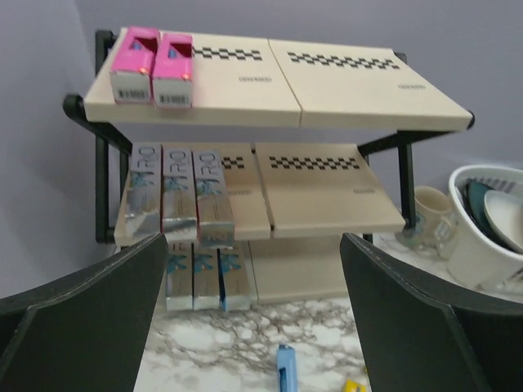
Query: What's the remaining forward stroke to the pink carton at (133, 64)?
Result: 0.22 meters.
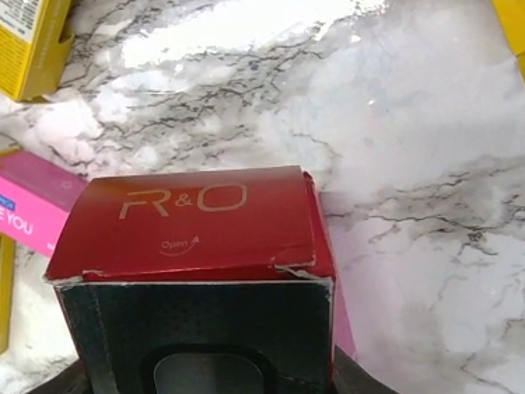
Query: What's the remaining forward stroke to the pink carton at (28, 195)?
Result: 0.13 meters.
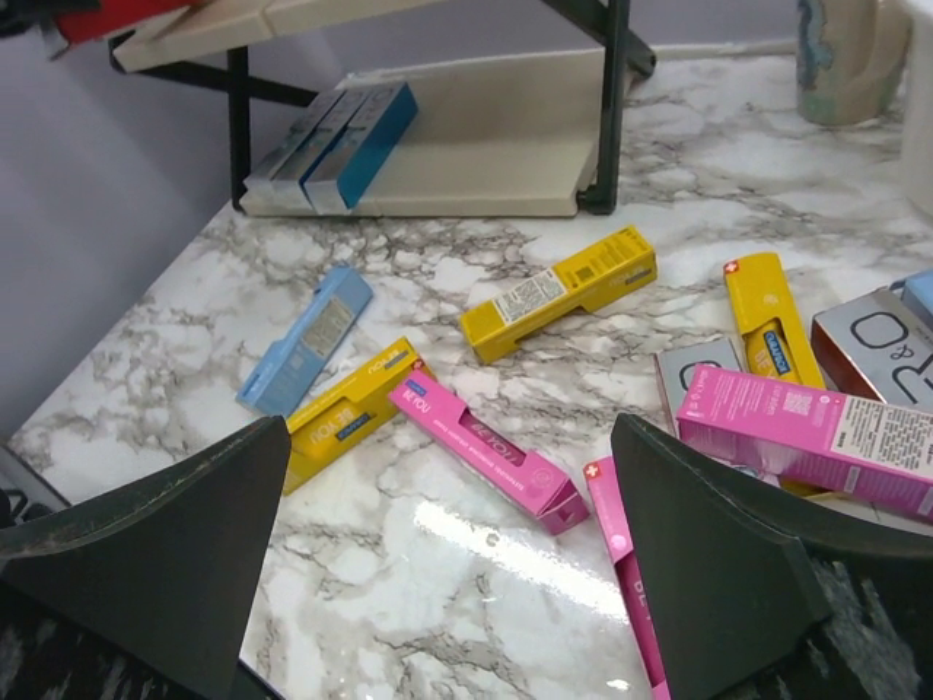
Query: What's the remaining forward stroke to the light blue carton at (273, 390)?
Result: 0.22 meters.
